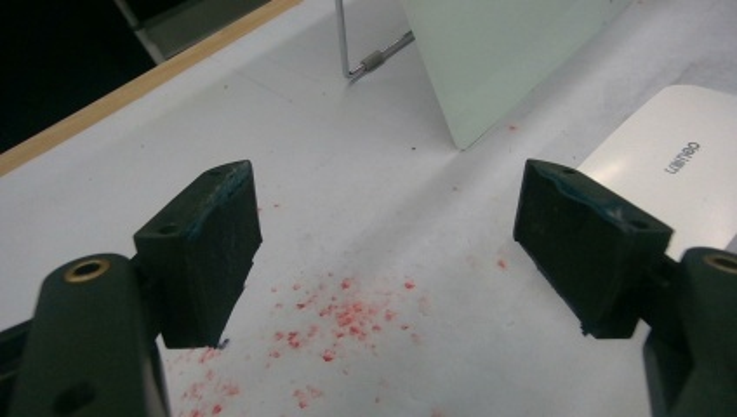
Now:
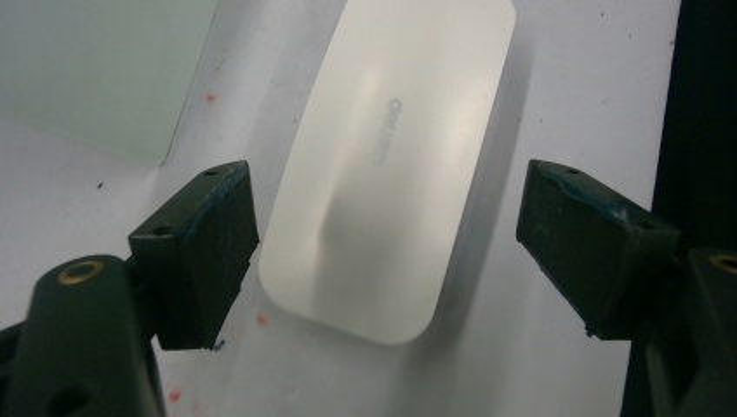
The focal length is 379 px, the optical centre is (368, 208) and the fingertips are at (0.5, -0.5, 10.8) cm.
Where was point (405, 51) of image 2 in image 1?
[705, 121]
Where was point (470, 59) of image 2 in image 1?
out of view
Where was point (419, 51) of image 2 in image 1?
[717, 124]
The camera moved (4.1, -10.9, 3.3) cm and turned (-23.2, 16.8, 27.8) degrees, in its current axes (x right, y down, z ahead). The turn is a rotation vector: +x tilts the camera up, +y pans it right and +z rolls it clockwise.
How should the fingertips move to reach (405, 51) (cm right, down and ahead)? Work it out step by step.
Match in image 1: (705, 121)
Lens distortion: small
With the camera's turn undone = (705, 121) rotated by (23.2, -16.8, -27.8) degrees = (489, -172)
Shift in y = -172 - 51 = -223 px
Pixels from centre = -172 - 208 = -380 px
Depth = (focal length · move down - pixels from centre · move ahead) / shift = (379 · (-10.9) - (-380) · 3.3) / (-223) = (-4131.1 - (-1254)) / (-223) = -2877.1 / (-223) = 12.9 cm
Right of the camera = (x - centre x) · depth / focal length = (405 - 368) · 12.9 / 379 = 1.3 cm
Down from the camera = (y - centre y) · depth / focal length = (51 - 208) · 12.9 / 379 = -5.3 cm
From the fingertips = (right, down, depth) - fingertips = (1.3, -5.3, 12.9) - (0.5, -0.5, 10.8) = (0.8, -4.8, 2.1) cm
Between the fingers? no
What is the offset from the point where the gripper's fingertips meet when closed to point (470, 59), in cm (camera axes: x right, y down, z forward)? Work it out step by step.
Match in image 1: out of view, so can't triangulate
Estimated depth ≈ 12.5 cm
Right of the camera = (x - centre x) · depth / focal length = (470 - 368) · 12.5 / 379 = 3.4 cm
Down from the camera = (y - centre y) · depth / focal length = (59 - 208) · 12.5 / 379 = -4.9 cm
From the fingertips = (right, down, depth) - fingertips = (3.4, -4.9, 12.5) - (0.5, -0.5, 10.8) = (2.9, -4.4, 1.7) cm
Between the fingers? no
